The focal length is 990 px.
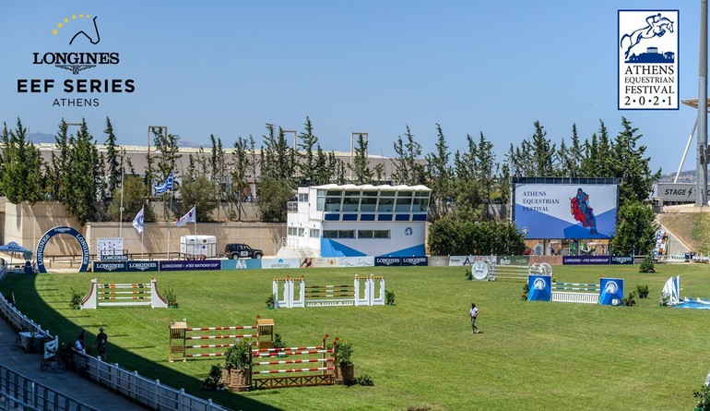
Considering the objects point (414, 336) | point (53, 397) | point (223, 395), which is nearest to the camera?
point (53, 397)

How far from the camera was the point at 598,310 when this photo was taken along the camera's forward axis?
55.4 metres

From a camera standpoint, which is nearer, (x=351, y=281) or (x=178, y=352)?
(x=178, y=352)

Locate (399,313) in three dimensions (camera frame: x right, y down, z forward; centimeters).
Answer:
(240, 578, 5331)

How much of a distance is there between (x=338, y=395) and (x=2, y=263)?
49249mm

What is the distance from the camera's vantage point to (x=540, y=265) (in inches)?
2491

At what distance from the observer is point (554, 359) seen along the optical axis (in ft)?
130

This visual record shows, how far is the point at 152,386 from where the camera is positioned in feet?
89.8

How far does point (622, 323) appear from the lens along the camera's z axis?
50156 millimetres

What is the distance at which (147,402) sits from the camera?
27.8 metres

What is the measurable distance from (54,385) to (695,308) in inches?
1521

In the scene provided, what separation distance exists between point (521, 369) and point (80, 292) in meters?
28.6

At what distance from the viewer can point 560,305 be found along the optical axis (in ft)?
190

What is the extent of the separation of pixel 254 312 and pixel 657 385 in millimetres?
23569

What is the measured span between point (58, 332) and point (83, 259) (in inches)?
1304

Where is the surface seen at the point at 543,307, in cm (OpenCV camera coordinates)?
(1078, 580, 5684)

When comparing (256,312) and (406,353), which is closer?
(406,353)

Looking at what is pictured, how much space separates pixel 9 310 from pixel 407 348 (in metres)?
16.8

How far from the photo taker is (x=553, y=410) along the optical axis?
30531mm

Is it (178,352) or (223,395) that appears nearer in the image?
(223,395)

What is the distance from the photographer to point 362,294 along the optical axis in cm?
6109

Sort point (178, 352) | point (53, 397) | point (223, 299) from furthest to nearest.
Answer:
point (223, 299) → point (178, 352) → point (53, 397)

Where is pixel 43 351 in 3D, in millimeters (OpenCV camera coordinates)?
(-10736, 5026, 34312)
